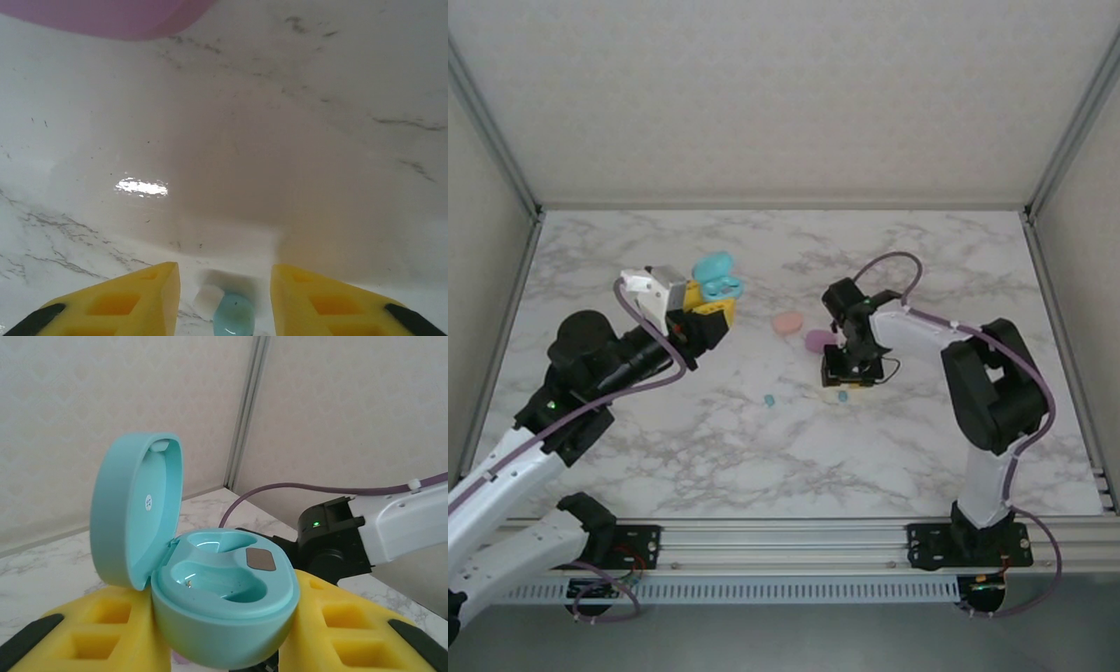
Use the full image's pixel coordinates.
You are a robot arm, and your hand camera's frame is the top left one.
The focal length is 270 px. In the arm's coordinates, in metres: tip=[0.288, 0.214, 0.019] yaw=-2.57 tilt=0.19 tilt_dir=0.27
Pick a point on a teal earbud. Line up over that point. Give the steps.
Teal earbud: at (233, 316)
Going straight down, the gripper lands at: (230, 262)
Offset right in the picture ≈ 0.003 m
Offset up in the picture ≈ -0.018 m
Picture right, in the arm's axes = (cos(yaw), sin(yaw)) = (cos(-2.57), sin(-2.57)) = (-0.841, -0.541)
Picture up, in the arm's axes = (-sin(yaw), cos(yaw)) = (0.541, -0.841)
Move = offset right × picture right + offset up × picture up = 0.003 × (-0.841, -0.541) + (-0.018) × (0.541, -0.841) = (-0.012, 0.014) m
Target = tip + move = (0.288, 0.214) + (-0.012, 0.014) = (0.276, 0.228) m
Distance to move = √((-0.012)² + 0.014²) = 0.018 m
Lined up before moving (within 0.02 m)? 0.018 < 0.02, so yes
